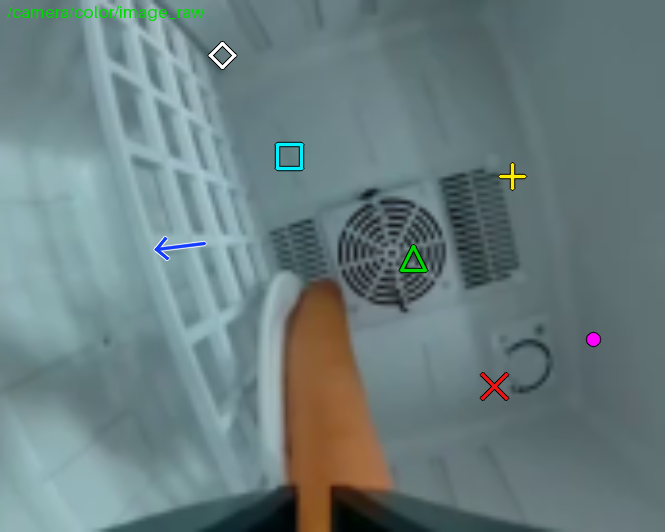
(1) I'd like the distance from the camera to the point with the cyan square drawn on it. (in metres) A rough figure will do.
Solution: 0.26 meters
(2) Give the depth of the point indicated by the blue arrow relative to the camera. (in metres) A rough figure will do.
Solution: 0.10 meters
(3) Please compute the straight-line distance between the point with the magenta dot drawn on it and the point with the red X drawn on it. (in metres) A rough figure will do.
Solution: 0.09 meters
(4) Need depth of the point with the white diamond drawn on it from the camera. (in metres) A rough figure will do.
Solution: 0.22 meters
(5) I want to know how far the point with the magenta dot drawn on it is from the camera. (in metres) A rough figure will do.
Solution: 0.21 meters
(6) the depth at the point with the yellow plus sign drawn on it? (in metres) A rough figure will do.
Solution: 0.25 meters
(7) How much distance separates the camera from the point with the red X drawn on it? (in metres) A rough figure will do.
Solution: 0.26 meters
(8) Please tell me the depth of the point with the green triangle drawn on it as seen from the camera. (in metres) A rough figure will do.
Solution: 0.25 meters
